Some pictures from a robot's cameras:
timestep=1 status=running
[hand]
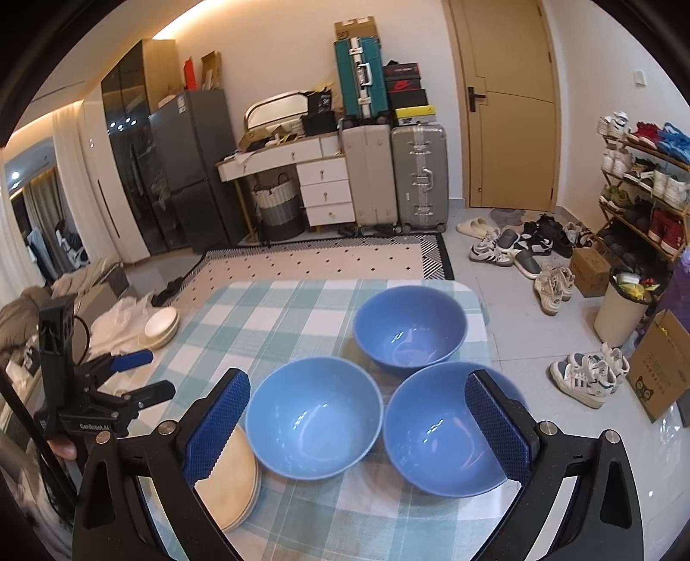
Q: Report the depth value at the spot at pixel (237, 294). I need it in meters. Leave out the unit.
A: 0.75
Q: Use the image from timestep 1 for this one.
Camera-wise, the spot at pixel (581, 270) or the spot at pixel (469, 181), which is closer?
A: spot at pixel (581, 270)
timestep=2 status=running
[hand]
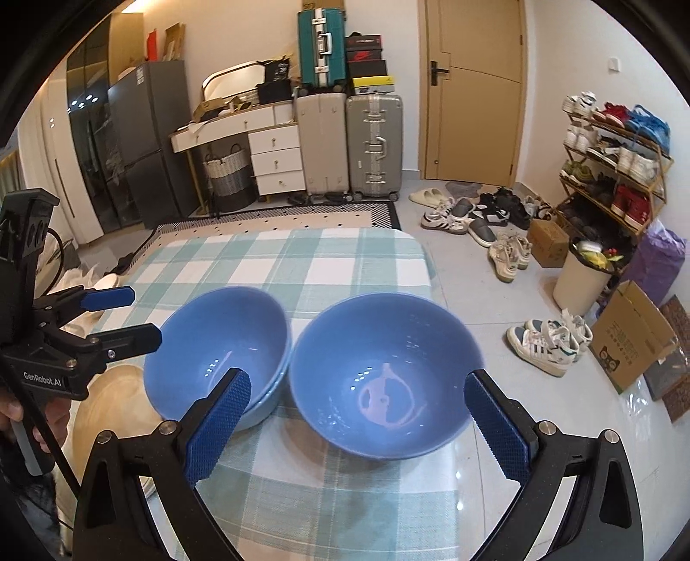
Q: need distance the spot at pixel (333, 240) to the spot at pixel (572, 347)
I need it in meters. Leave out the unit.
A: 0.96
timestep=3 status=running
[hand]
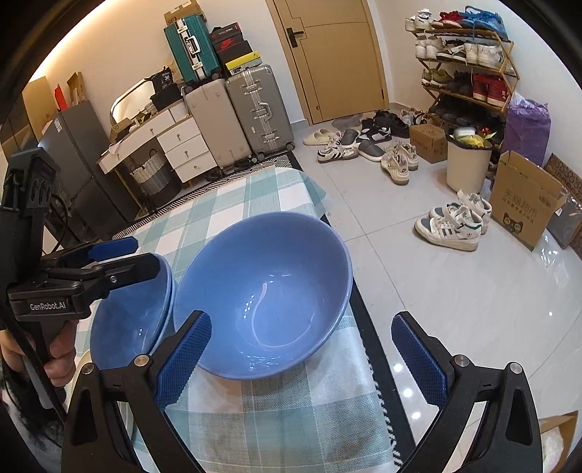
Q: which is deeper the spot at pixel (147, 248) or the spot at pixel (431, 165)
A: spot at pixel (431, 165)
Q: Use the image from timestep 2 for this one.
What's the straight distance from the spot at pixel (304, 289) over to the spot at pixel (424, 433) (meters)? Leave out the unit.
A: 0.33
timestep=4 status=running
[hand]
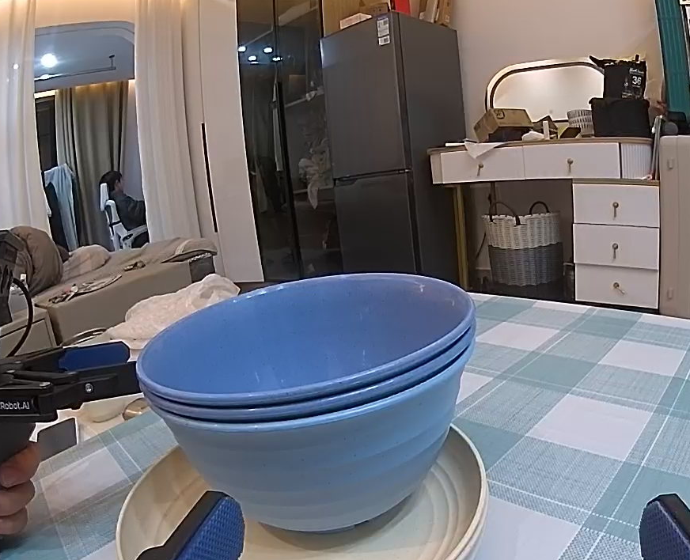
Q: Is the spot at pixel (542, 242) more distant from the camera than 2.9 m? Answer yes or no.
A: no
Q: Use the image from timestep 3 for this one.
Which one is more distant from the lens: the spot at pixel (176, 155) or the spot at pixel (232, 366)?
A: spot at pixel (176, 155)
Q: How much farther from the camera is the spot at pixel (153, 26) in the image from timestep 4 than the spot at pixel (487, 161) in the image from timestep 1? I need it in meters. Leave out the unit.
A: 1.39
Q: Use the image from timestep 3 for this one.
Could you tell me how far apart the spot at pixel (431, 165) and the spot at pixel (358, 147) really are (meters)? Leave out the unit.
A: 0.56
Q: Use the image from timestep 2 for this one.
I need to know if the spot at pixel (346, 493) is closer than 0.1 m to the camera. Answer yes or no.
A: no
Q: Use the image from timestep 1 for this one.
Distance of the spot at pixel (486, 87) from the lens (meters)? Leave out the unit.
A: 1.60
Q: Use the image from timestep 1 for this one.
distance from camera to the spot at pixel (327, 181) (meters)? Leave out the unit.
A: 1.94
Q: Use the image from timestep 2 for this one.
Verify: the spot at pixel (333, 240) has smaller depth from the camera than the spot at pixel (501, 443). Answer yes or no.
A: no
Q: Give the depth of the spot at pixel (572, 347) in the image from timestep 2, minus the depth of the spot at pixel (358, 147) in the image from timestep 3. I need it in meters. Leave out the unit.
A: -0.74
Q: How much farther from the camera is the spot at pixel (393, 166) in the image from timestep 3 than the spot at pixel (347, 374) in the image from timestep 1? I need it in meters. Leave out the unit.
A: 0.80
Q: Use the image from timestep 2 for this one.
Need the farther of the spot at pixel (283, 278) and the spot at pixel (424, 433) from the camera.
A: spot at pixel (283, 278)
